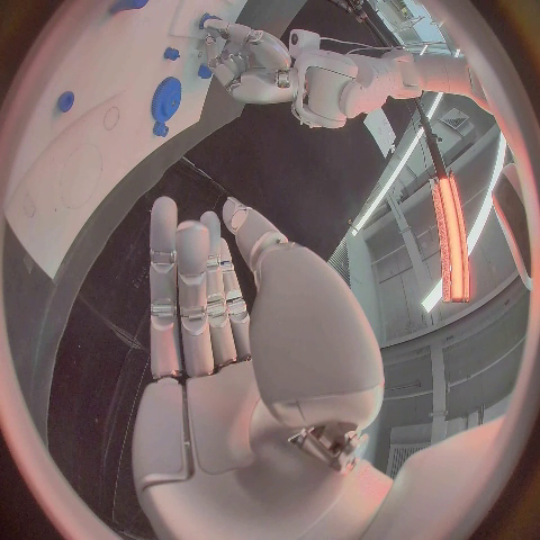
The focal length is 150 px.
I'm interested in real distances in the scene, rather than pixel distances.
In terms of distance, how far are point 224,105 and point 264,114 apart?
1.600 ft

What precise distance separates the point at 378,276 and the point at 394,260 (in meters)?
0.381

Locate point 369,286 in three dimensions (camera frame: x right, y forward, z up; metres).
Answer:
(1.631, 2.030, -0.211)

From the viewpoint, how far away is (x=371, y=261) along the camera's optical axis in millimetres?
2399

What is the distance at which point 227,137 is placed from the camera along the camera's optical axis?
75.7 centimetres

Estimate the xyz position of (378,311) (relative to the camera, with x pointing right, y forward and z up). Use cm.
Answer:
(181.2, 198.5, -53.3)

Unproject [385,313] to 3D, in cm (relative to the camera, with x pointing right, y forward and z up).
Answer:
(198.0, 199.1, -57.9)

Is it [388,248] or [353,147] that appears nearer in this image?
[353,147]

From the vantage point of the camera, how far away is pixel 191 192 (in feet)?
2.392

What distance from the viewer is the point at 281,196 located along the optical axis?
0.953 meters

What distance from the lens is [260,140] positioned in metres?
0.785

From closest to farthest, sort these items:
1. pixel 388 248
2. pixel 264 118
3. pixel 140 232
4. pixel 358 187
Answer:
pixel 140 232, pixel 264 118, pixel 358 187, pixel 388 248

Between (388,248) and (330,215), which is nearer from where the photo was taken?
(330,215)

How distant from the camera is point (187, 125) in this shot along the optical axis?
0.840 feet

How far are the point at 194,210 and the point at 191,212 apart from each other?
14 mm

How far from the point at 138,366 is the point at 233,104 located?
3.105 ft

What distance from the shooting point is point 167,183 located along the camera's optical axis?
647 millimetres

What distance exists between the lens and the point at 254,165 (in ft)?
2.793

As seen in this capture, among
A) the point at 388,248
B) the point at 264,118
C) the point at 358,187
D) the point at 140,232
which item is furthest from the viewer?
the point at 388,248

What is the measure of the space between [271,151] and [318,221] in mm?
515

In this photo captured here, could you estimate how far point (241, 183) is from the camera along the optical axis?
2.920 feet

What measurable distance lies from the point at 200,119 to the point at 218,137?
0.563 metres
